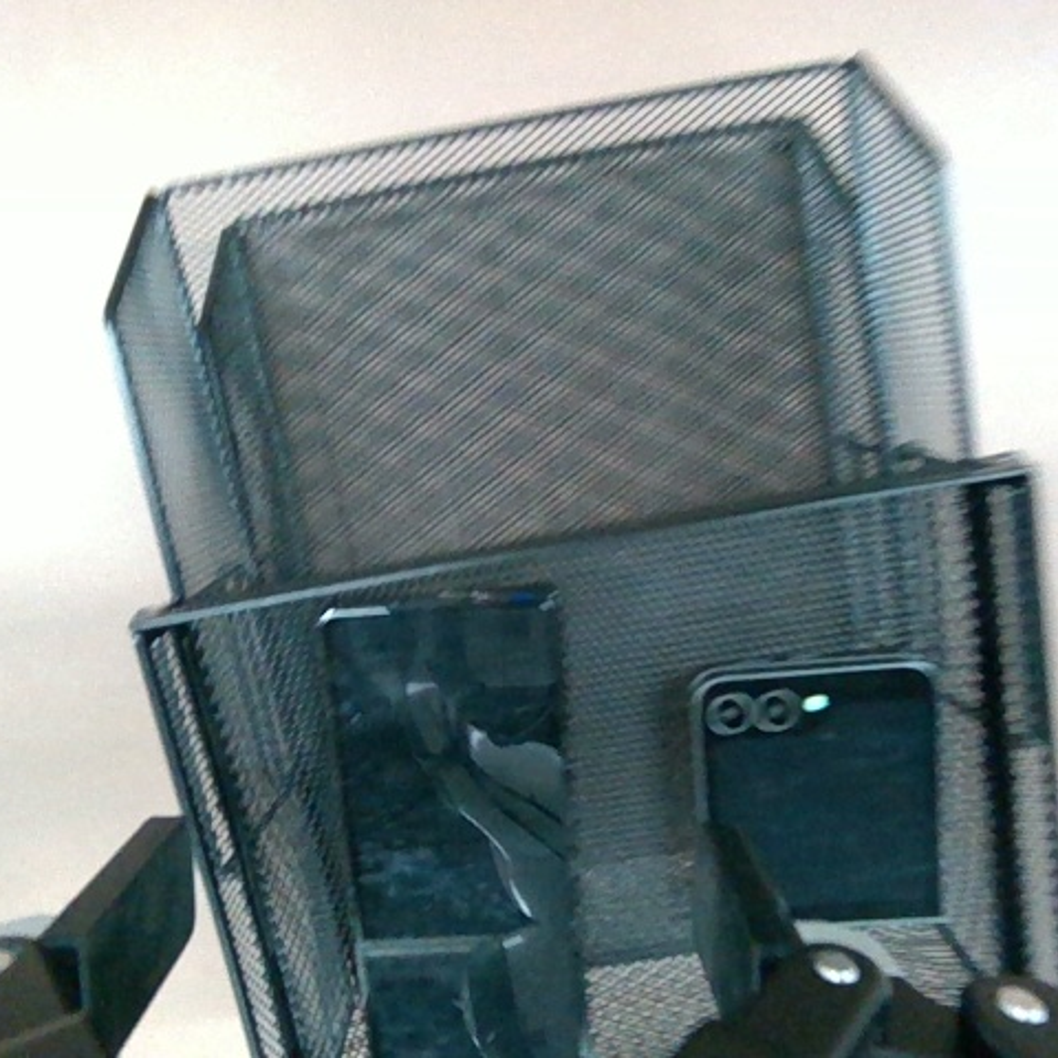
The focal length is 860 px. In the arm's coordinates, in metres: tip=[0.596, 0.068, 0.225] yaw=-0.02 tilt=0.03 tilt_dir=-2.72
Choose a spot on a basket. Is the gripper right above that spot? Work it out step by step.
Basket: pixel (567, 554)
Spot straight below the gripper: (479, 685)
Gap right in the picture ~ 0.026 m
Gap up in the picture ~ 0.044 m
Picture right, in the arm's axes = (cos(yaw), sin(yaw)) = (cos(-0.02), sin(-0.02)) = (1.000, -0.020)
Picture up, in the arm's axes = (-sin(yaw), cos(yaw)) = (0.020, 1.000)
Move = gap right * picture right + gap up * picture up = 0.026 * (1.000, -0.020) + 0.044 * (0.020, 1.000) = (0.027, 0.043) m
Goal = tip + move = (0.596, 0.068) + (0.027, 0.043) = (0.623, 0.111) m
Distance to move = sqrt(0.027**2 + 0.043**2) = 0.051 m
Lined up (within 0.02 m)? 0.051 >= 0.02, so no
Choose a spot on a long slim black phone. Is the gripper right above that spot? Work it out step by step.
Long slim black phone: pixel (450, 752)
Spot straight below the gripper: (479, 685)
Gap right in the picture ~ -0.010 m
Gap up in the picture ~ -0.022 m
Picture right, in the arm's axes = (cos(yaw), sin(yaw)) = (cos(-0.02), sin(-0.02)) = (1.000, -0.020)
Picture up, in the arm's axes = (-sin(yaw), cos(yaw)) = (0.020, 1.000)
Move = gap right * picture right + gap up * picture up = -0.010 * (1.000, -0.020) + (-0.022) * (0.020, 1.000) = (-0.010, -0.022) m
Goal = tip + move = (0.596, 0.068) + (-0.010, -0.022) = (0.586, 0.046) m
Distance to move = sqrt((-0.010)**2 + (-0.022)**2) = 0.024 m
Lined up (within 0.02 m)? 0.024 >= 0.02, so no
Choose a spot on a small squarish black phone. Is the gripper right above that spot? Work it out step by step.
Small squarish black phone: pixel (816, 781)
Spot straight below the gripper: (479, 685)
Gap right in the picture ~ 0.100 m
Gap up in the picture ~ -0.026 m
Picture right, in the arm's axes = (cos(yaw), sin(yaw)) = (cos(-0.02), sin(-0.02)) = (1.000, -0.020)
Picture up, in the arm's axes = (-sin(yaw), cos(yaw)) = (0.020, 1.000)
Move = gap right * picture right + gap up * picture up = 0.100 * (1.000, -0.020) + (-0.026) * (0.020, 1.000) = (0.099, -0.028) m
Goal = tip + move = (0.596, 0.068) + (0.099, -0.028) = (0.695, 0.040) m
Distance to move = sqrt(0.099**2 + (-0.028)**2) = 0.103 m
Lined up (within 0.02 m)? 0.103 >= 0.02, so no
